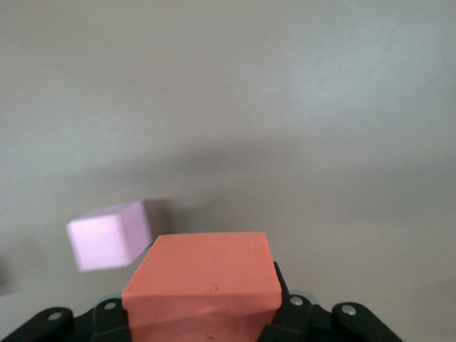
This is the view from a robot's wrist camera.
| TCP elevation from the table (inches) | 6.8 |
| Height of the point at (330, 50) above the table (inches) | 0.0 |
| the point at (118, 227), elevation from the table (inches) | 2.5 |
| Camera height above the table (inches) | 12.5 |
